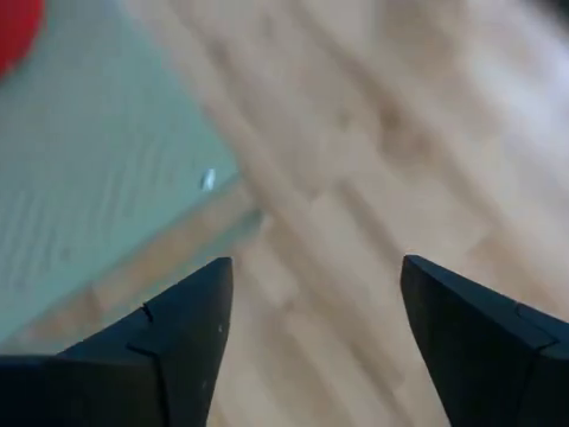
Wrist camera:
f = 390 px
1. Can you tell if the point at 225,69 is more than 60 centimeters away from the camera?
no
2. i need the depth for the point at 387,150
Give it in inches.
15.6 inches
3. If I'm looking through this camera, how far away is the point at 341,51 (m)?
0.429 meters
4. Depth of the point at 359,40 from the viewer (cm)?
43.1 centimeters
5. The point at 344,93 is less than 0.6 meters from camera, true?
yes
